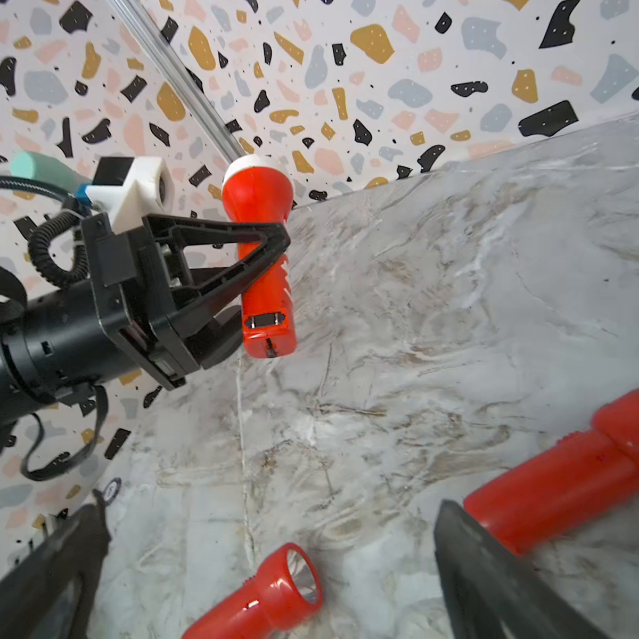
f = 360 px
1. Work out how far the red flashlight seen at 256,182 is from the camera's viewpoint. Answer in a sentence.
The red flashlight seen at 256,182 sits about 22.5 centimeters away.
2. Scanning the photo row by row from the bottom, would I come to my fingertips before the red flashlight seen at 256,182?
Yes.
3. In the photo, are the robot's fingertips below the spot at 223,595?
No.
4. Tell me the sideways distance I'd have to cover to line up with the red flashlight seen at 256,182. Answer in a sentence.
That's 1.0 centimeters left.
